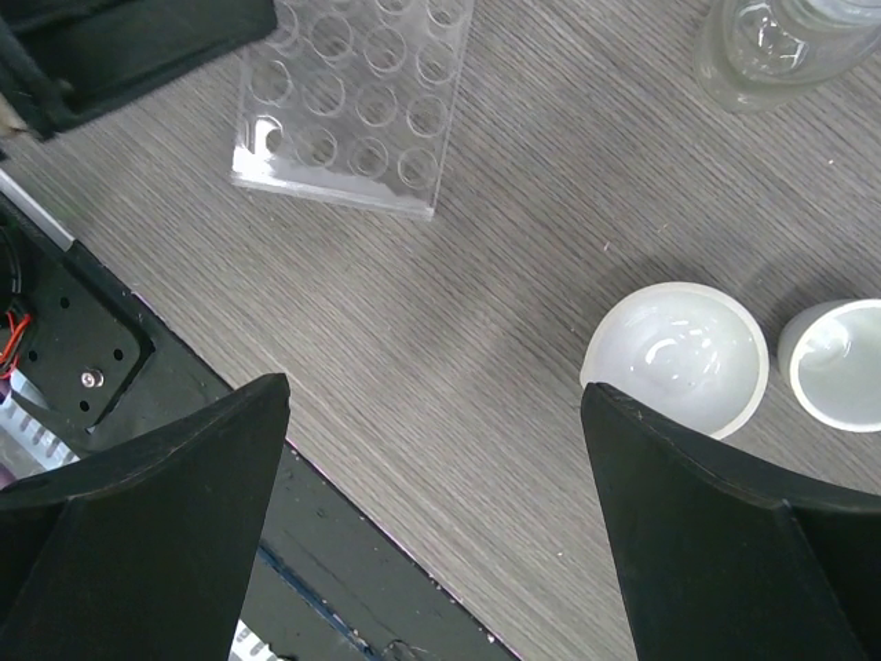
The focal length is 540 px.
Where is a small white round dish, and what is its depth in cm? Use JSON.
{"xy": [677, 344], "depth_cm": 20.8}
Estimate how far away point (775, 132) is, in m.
0.20
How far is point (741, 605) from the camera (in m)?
0.07
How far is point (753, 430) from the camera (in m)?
0.22
